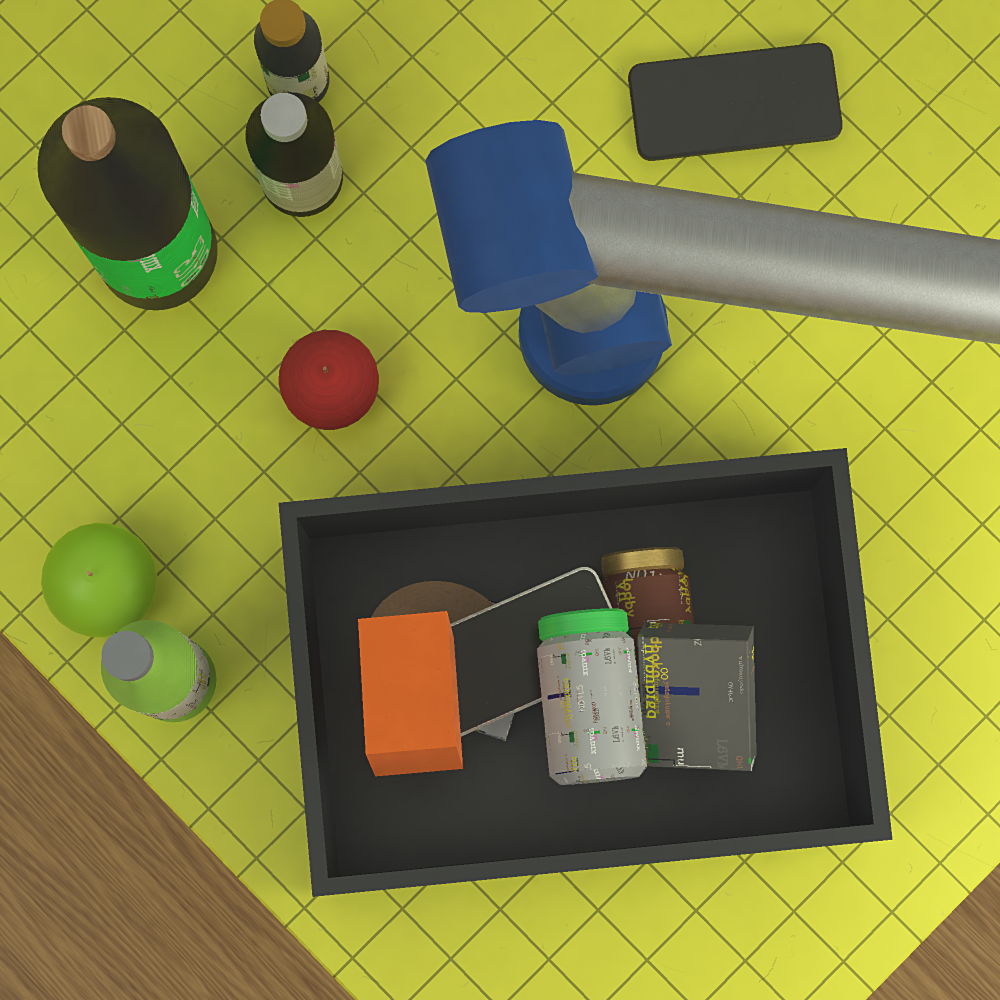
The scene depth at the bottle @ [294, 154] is one hundred seventy centimetres.
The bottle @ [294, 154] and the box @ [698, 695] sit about forty-five centimetres from each other.
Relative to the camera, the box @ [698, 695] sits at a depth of one hundred sixty-seven centimetres.
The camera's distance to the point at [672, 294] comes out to one hundred forty-four centimetres.
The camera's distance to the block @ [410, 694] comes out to one hundred sixty-three centimetres.
